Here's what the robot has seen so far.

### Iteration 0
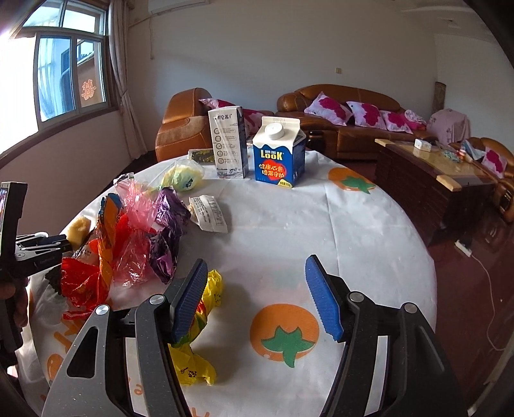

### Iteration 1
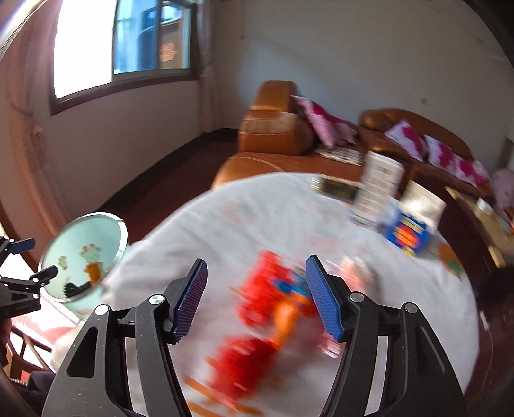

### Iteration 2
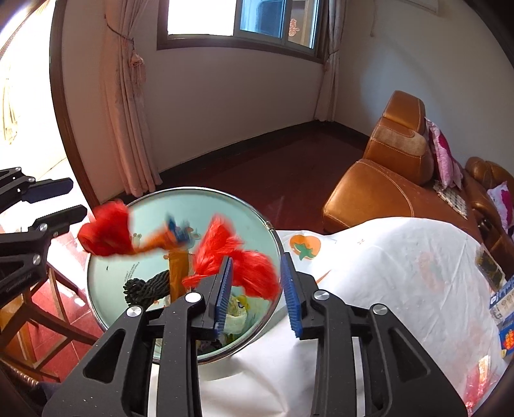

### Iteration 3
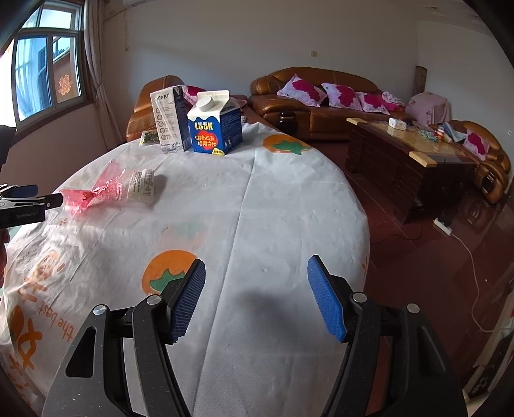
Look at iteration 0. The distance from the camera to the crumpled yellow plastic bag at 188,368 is 94 millimetres.
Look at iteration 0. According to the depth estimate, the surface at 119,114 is 1842 millimetres from the camera.
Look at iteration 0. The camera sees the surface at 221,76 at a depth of 2129 millimetres.
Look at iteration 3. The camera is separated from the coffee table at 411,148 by 874 millimetres.
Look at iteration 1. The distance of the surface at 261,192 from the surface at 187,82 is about 2161 millimetres.
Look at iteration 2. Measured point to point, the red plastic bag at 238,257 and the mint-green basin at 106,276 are 184 millimetres apart.
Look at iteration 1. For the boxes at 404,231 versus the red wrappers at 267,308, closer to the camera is the red wrappers.
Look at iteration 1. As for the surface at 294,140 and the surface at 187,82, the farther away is the surface at 187,82.
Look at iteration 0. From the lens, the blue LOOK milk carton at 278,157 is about 312 millimetres away.
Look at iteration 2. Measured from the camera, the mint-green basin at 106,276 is 183 millimetres away.
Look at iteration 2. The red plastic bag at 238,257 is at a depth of 133 millimetres.
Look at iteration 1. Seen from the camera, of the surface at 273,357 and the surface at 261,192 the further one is the surface at 261,192.
